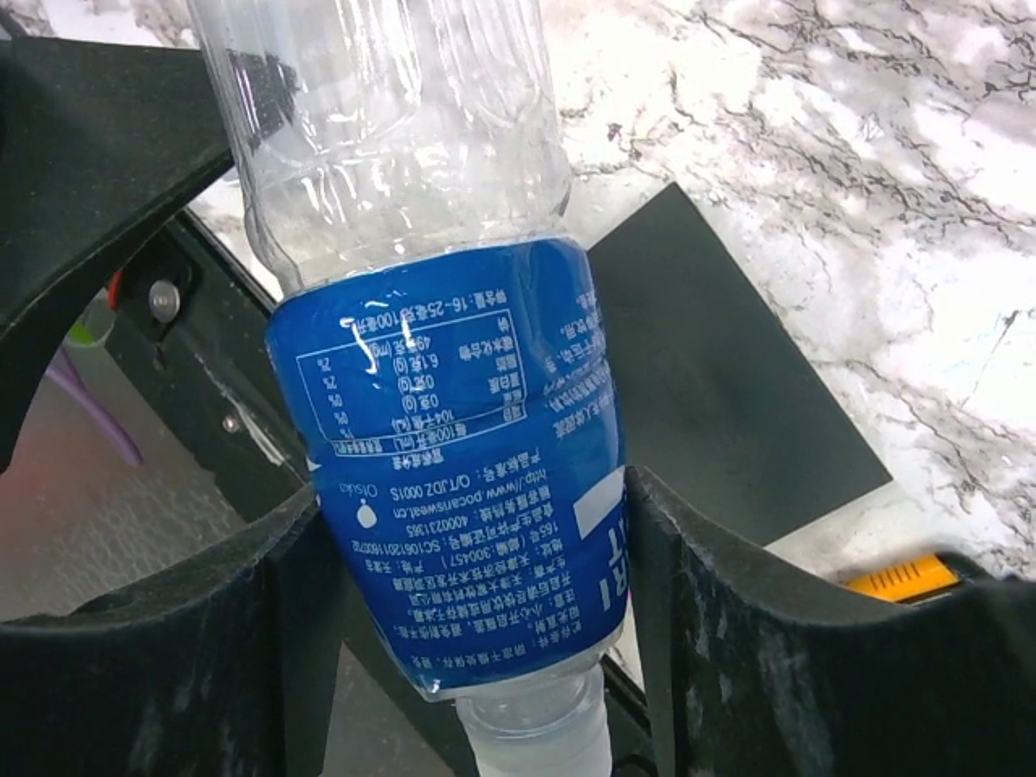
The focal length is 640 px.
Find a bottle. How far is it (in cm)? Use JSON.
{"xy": [437, 335], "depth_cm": 9.1}
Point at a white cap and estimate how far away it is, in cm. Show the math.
Location: (544, 729)
Edge pixels: (468, 735), (606, 720)
Span in pixels = √((606 - 468)² + (735 - 720)²) = 139 px
Real span ≈ 2.9 cm
Distance from the camera = focal length × real span / span in pixels = 640 × 2.9 / 139 = 13.4 cm
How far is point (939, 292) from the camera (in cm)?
26.8
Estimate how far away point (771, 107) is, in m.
0.286
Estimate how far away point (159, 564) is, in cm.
48.6
